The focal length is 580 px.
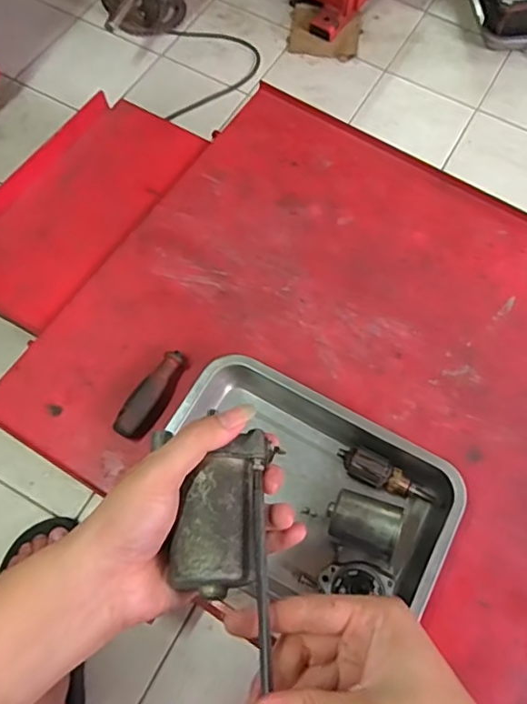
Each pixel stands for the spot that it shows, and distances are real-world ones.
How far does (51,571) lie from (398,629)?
0.184 m

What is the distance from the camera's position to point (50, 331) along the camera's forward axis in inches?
28.02

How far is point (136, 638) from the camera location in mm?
751

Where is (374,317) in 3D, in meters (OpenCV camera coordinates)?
(0.139, -0.043, 0.716)

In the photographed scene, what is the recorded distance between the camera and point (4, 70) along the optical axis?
1.104 m

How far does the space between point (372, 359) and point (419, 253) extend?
0.164m

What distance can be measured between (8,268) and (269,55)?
691 millimetres

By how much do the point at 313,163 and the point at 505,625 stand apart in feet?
2.008

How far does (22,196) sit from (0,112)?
40.7cm

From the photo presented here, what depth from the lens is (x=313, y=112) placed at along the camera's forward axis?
0.843 metres

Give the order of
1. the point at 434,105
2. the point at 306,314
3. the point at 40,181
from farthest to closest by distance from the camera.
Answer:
the point at 434,105
the point at 40,181
the point at 306,314

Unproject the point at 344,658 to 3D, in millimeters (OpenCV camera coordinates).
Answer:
(45, 168, 320)

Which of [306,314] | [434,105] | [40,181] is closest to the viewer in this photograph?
[306,314]

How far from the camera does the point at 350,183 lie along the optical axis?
2.576ft

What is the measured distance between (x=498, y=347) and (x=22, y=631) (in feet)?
1.954

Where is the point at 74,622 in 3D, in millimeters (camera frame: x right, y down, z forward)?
(-97, 140, 310)

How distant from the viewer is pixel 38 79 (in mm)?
1109

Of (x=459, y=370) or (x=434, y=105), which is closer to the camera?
(x=459, y=370)

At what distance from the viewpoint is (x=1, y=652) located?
0.958 ft

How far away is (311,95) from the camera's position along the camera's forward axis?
1.087 metres

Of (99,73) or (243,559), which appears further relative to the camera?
(99,73)

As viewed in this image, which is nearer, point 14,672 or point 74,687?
point 14,672

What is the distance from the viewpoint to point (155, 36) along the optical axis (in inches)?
45.10
